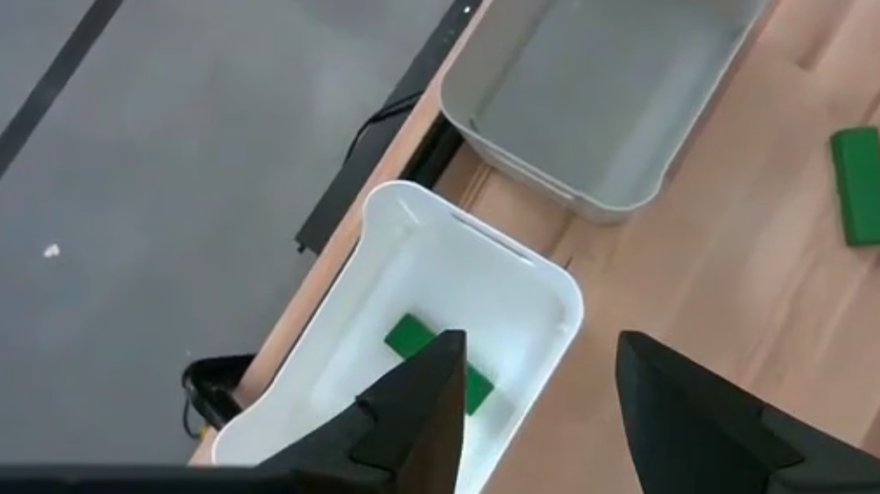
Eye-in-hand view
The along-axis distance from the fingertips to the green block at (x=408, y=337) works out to 23.1 cm.
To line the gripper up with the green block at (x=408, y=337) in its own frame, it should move 7.1 cm left and 11.6 cm down.
